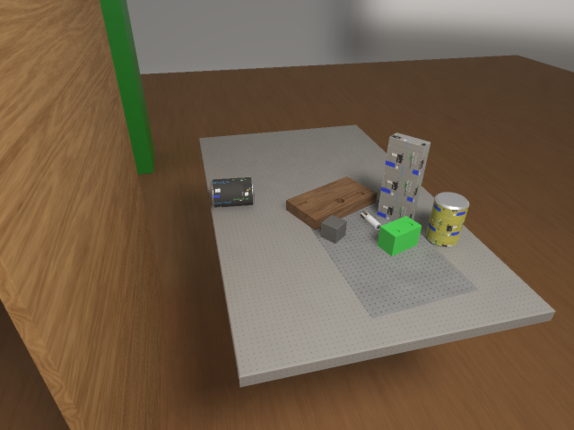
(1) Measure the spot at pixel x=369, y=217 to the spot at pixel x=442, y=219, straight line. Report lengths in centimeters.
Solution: 17.9
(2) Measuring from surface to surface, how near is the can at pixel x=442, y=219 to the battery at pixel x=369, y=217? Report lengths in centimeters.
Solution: 10.5
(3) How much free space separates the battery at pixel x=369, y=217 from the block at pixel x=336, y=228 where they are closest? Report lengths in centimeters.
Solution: 7.6
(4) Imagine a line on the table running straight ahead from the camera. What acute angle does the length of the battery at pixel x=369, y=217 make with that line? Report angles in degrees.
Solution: 25
